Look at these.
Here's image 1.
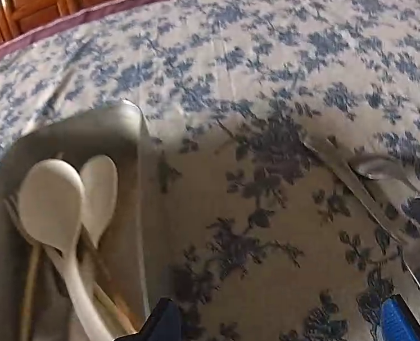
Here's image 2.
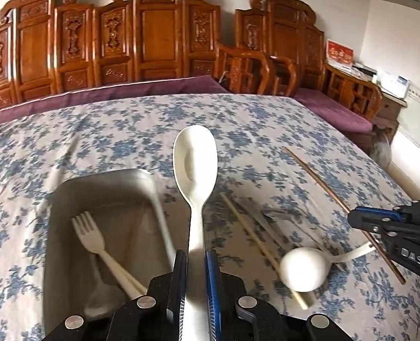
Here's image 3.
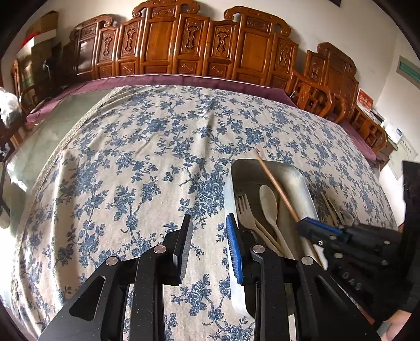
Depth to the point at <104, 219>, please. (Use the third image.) 193 mm
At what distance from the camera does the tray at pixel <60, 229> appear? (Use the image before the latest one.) 216 mm
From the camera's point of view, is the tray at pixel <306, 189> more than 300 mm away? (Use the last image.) no
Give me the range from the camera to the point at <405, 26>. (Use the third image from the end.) 406 mm
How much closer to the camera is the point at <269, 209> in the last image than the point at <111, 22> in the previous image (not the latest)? 774 mm
